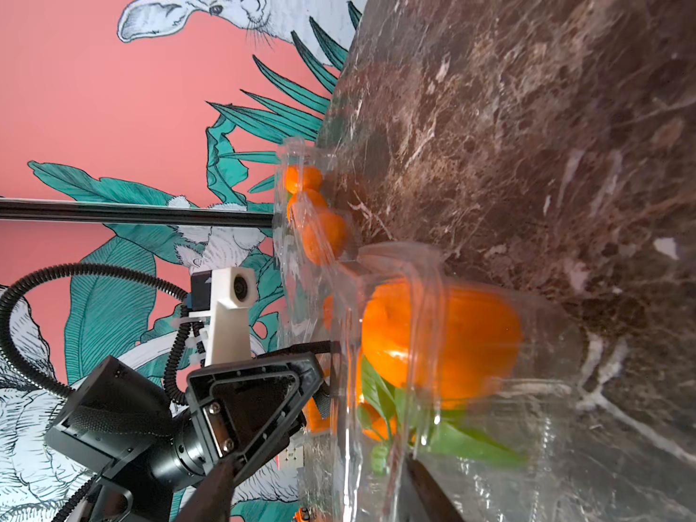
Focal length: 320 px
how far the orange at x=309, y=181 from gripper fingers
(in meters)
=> 0.411 meters
